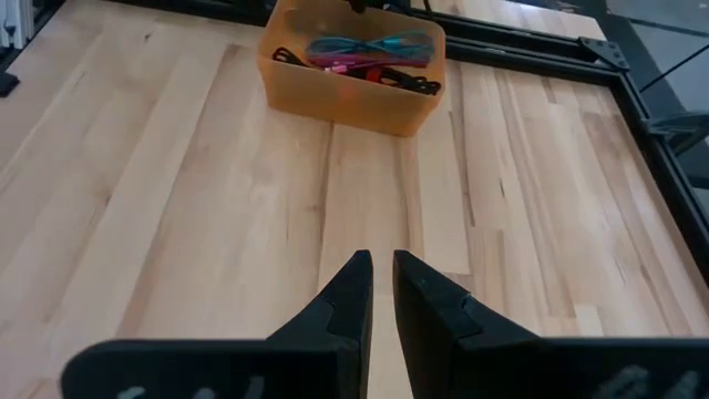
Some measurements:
The side offset from the fingertips to the orange bin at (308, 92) works out to two inches to the left.
